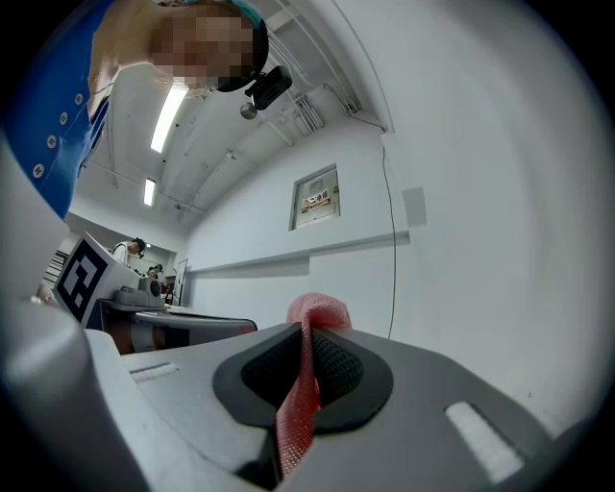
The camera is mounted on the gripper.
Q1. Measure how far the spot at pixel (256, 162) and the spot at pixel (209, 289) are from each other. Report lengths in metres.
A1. 2.31 m.

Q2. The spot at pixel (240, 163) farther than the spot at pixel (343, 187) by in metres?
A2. 0.99 m.

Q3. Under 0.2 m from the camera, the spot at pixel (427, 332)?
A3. No.

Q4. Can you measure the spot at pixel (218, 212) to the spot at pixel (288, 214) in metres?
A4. 2.14 m.

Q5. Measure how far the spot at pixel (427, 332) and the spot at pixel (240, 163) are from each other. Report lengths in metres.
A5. 2.79 m.

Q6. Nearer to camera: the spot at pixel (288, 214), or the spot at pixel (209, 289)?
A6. The spot at pixel (288, 214).

